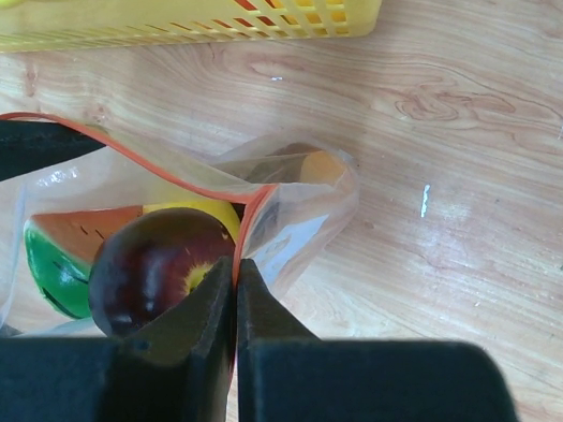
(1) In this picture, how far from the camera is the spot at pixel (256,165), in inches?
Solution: Approx. 13.6 inches
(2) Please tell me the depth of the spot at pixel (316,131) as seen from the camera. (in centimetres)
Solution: Approx. 35.1 centimetres
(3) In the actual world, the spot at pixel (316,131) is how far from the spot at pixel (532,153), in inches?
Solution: Approx. 6.3 inches
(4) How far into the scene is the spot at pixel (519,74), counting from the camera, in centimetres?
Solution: Approx. 30.9 centimetres
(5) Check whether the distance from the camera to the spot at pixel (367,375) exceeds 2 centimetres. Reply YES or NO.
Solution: YES
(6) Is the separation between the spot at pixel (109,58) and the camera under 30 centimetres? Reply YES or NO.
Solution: NO
